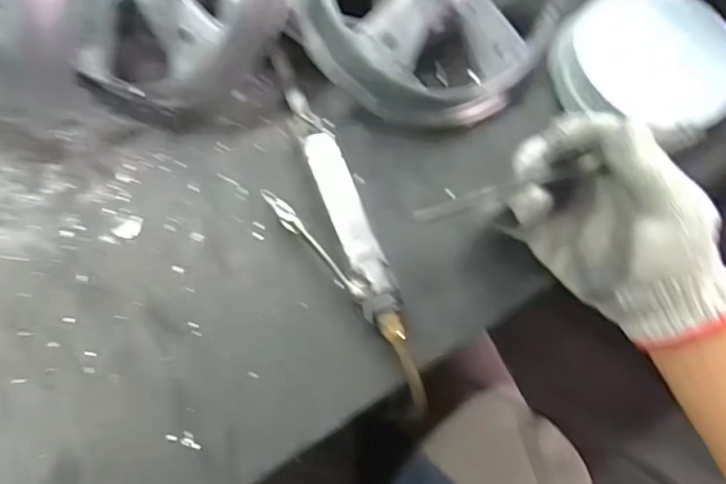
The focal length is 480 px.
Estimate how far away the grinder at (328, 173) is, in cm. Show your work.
Opposite edges: (280, 45), (382, 335)
Real size ≈ 22.6 cm
Size in the image = sqrt((382 - 280)^2 + (335 - 45)^2) = 307 px
Distance = focal length * real size / size in the image = 480 * 22.6 / 307 = 35.3 cm
